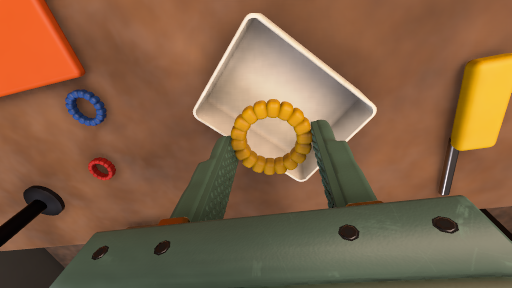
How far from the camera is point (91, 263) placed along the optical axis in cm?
6.5

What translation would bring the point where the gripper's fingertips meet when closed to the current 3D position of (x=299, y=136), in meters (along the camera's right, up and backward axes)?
(0.015, 0.003, 0.014)

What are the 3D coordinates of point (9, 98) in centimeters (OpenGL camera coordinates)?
(-28.5, 5.3, -26.4)

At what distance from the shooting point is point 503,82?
0.637ft

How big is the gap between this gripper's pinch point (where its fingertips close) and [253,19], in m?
0.116

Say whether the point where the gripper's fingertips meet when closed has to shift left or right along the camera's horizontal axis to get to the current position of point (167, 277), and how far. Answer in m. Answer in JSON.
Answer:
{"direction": "left", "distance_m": 0.033}

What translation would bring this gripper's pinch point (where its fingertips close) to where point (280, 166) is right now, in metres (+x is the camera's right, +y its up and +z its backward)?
(0.005, -0.017, 0.002)

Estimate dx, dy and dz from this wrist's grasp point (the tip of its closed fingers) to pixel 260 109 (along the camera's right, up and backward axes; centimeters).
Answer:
(-0.9, 1.8, 2.1)

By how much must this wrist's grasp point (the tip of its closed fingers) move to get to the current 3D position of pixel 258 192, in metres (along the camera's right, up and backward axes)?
(-0.008, -0.066, -0.150)

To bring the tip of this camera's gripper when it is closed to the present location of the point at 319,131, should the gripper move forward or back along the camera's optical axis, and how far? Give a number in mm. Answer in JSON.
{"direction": "back", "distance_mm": 24}

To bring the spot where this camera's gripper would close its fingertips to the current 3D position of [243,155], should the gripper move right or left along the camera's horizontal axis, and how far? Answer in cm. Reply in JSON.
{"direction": "left", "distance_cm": 1.9}

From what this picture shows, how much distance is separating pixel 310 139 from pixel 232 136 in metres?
0.048

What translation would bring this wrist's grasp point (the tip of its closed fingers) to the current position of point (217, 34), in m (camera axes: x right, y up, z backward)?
(-0.047, 0.100, -0.059)

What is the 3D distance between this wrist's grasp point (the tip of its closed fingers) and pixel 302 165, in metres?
0.108

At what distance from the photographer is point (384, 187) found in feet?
0.923

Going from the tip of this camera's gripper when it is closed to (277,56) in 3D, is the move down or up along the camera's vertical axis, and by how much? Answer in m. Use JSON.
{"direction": "up", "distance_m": 0.080}

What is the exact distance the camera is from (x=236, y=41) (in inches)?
6.90

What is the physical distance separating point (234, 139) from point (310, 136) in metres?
0.047

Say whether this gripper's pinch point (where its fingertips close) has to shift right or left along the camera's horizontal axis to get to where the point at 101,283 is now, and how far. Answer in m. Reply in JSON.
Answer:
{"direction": "left", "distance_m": 0.051}

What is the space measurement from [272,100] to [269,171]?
0.048 m
